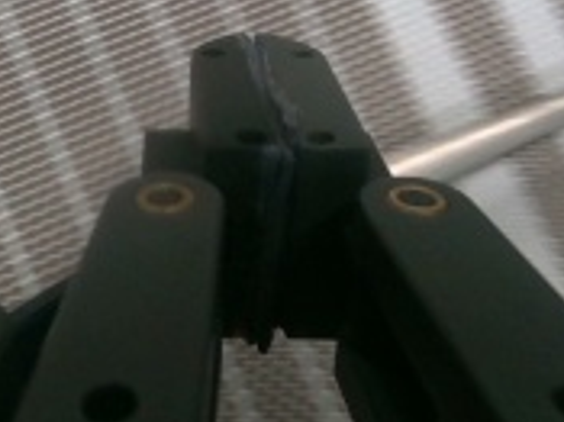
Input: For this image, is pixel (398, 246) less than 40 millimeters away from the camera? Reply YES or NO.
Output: NO
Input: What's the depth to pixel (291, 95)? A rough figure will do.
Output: 96 millimeters
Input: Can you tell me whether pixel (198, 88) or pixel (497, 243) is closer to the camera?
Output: Pixel (497, 243)
